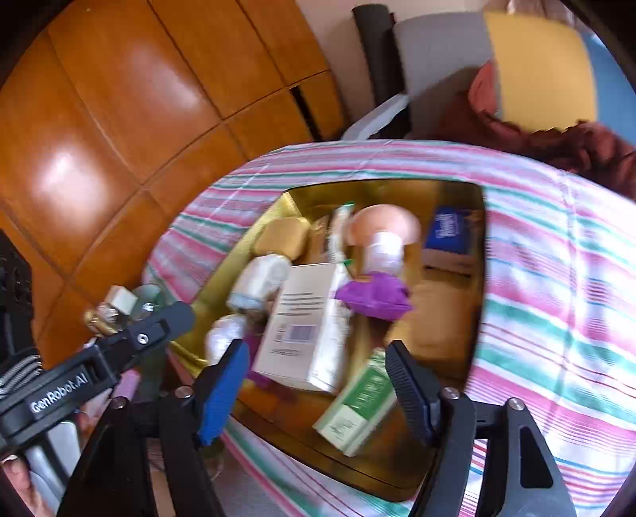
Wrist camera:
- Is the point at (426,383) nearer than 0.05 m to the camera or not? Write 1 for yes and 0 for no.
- 0
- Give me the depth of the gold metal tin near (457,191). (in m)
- About 0.216 m.
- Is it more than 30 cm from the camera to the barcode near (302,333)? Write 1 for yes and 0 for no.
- 0
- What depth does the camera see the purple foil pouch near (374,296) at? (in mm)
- About 168 mm.
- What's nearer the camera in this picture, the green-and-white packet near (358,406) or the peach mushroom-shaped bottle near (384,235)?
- The green-and-white packet.
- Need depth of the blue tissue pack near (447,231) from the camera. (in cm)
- About 20.2 cm.
